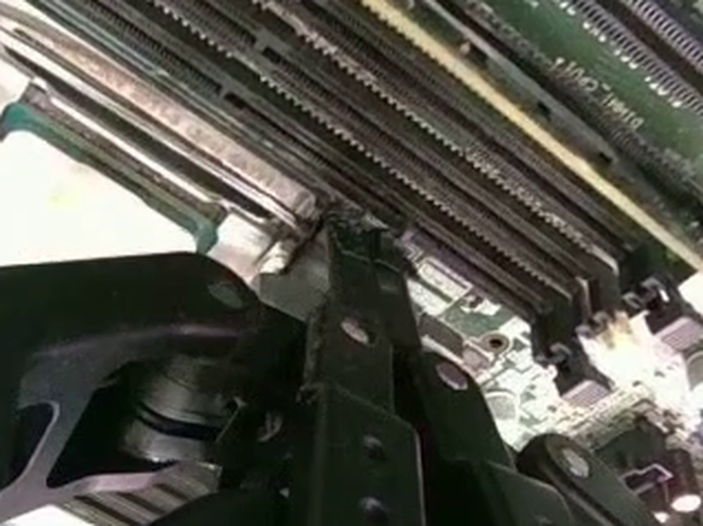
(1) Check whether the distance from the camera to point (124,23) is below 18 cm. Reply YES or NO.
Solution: YES
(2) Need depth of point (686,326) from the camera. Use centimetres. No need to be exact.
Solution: about 14 cm
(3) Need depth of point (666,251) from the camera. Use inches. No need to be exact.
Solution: about 6 in
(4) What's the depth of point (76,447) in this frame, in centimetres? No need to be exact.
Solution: about 10 cm
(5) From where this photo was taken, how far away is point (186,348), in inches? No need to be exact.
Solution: about 4 in
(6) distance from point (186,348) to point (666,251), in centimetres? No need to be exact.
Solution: about 9 cm
